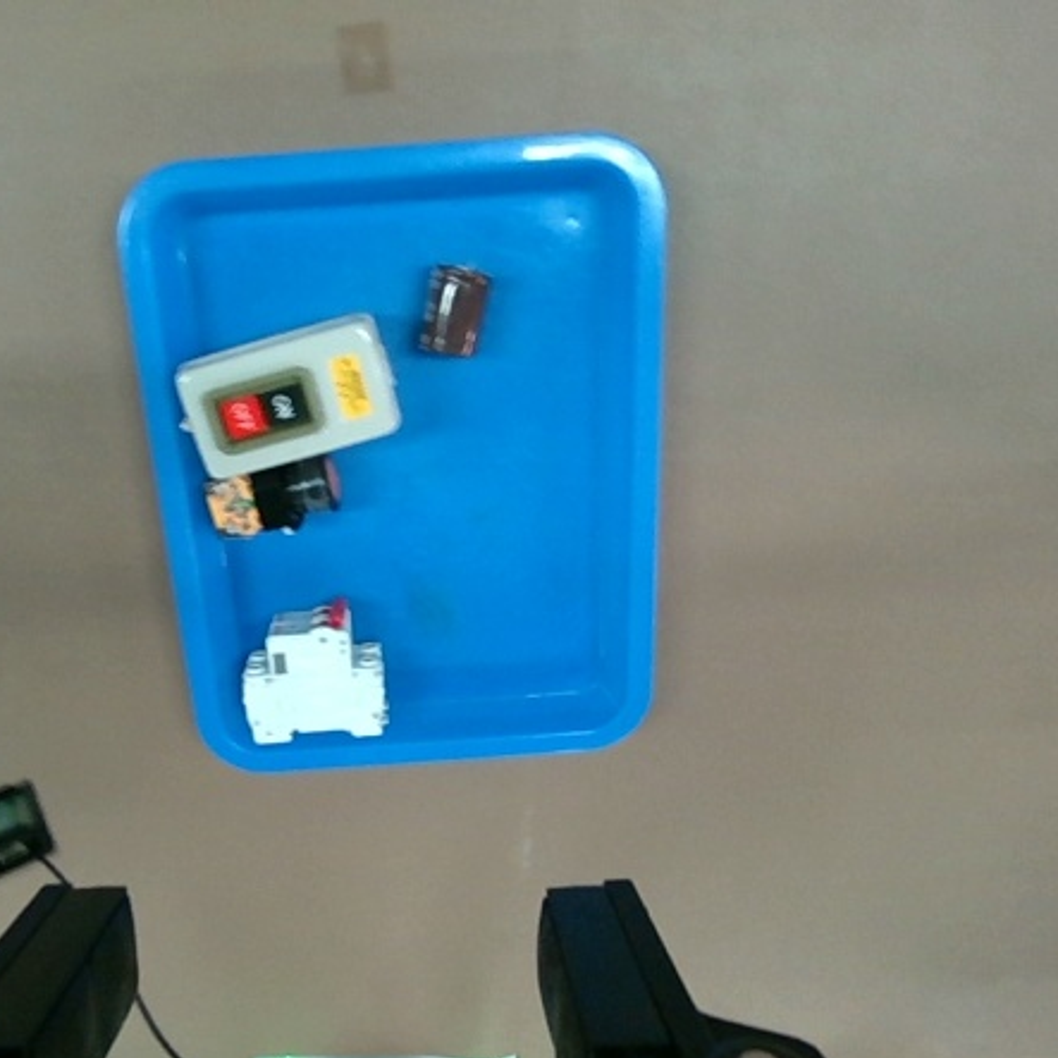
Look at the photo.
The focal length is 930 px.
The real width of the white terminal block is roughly 0.079 metres.
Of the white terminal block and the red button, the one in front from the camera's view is the red button.
